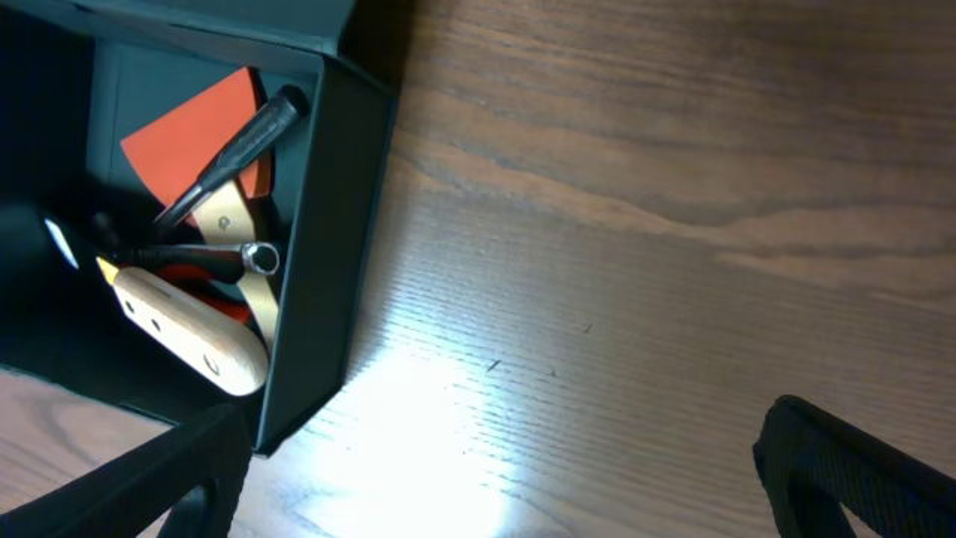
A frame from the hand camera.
side-to-side offset of the cream handle located at (206, 338) from fingertips
No need to be exact. 0.12 metres to the left
Compute the distance along the gripper's forward axis from the finger tips to the cream handle located at (206, 338). No need to be exact. 0.11 metres
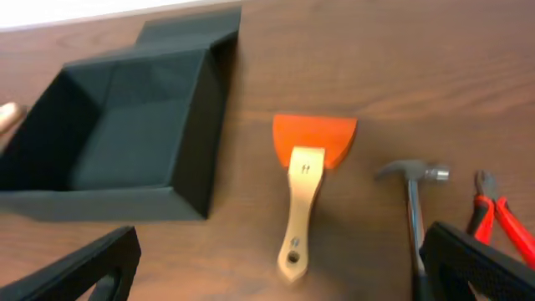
side-to-side offset of the red-handled pliers from fingertips
No need to be exact. 0.19 metres to the right
Compute the distance along the gripper's forward axis from the finger tips to the red-handled pliers. No need to be exact. 0.12 metres
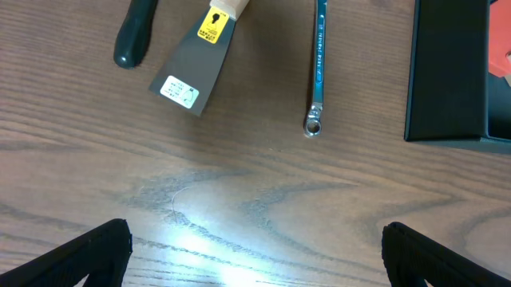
side-to-side offset of the wrench from fingertips
No need to be exact. 0.05 metres to the right
Compute the distance along the gripper's forward axis from the finger tips to the putty knife located at (185, 80). No need to be exact. 0.16 metres
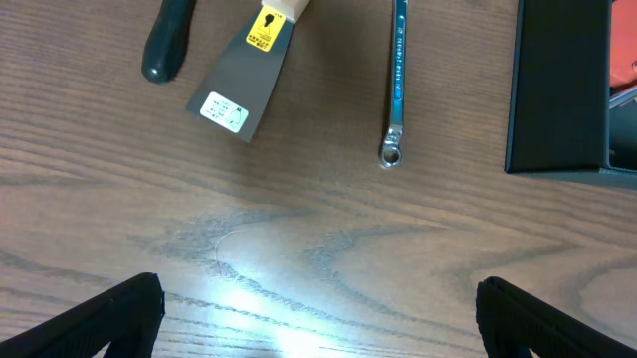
side-to-side offset of the wrench from fingertips
No need to be exact. 0.05 metres to the right
Compute the distance along the gripper's forward axis from the finger tips to the putty knife located at (231, 97). No need to be exact. 0.16 metres
